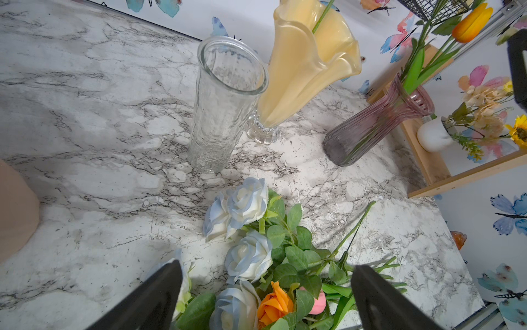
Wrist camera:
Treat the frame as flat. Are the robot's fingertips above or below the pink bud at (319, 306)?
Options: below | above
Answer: above
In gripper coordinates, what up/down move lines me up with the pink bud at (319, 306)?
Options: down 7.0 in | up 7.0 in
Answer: down 7.0 in
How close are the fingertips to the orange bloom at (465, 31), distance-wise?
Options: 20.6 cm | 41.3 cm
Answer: 41.3 cm
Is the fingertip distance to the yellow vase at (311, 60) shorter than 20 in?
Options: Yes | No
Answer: Yes
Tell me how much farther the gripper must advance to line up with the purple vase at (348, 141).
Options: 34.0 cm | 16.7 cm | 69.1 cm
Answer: 34.0 cm
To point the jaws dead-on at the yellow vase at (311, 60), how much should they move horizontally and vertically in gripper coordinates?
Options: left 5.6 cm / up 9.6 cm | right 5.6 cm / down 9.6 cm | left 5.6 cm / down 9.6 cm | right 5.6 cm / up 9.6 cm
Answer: right 5.6 cm / up 9.6 cm
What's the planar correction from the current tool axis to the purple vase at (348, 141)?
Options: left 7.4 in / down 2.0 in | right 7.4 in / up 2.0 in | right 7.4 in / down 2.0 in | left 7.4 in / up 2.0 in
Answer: right 7.4 in / down 2.0 in
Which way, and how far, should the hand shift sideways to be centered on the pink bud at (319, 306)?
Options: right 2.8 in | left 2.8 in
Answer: right 2.8 in
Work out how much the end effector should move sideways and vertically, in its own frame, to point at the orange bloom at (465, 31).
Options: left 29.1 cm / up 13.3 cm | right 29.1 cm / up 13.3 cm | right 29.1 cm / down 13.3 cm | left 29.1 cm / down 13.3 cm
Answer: right 29.1 cm / up 13.3 cm
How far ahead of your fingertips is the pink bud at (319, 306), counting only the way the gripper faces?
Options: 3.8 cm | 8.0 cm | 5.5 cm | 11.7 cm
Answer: 8.0 cm
